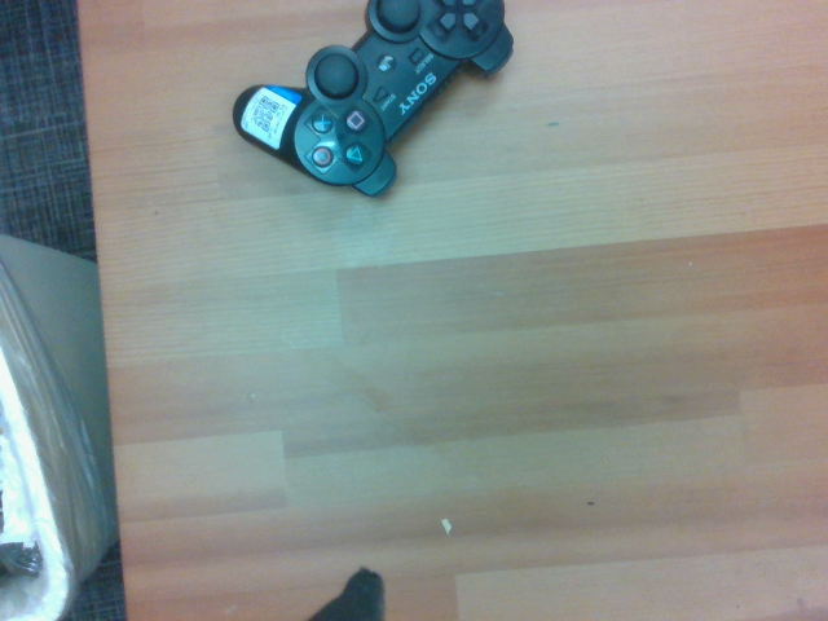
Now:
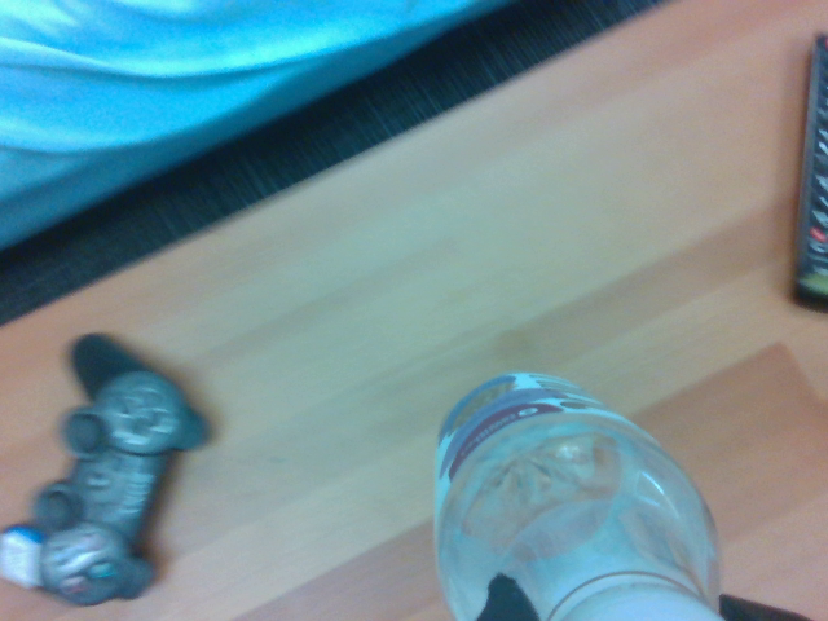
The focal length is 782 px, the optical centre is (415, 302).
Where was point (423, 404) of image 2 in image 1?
[744, 125]
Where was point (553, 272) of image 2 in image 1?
out of view
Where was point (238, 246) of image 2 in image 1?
out of view
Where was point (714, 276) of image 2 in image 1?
out of view
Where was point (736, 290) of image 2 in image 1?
out of view
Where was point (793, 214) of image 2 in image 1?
out of view
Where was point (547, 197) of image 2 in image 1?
out of view
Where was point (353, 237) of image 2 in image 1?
out of view
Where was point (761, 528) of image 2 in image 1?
out of view
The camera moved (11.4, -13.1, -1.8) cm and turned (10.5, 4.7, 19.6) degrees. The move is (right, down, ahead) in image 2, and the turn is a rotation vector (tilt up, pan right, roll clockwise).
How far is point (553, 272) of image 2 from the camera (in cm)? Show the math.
In image 1: out of view, so can't triangulate
Depth ~ 51.1 cm
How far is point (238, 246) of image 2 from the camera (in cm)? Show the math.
In image 1: out of view, so can't triangulate
Depth ~ 51.2 cm
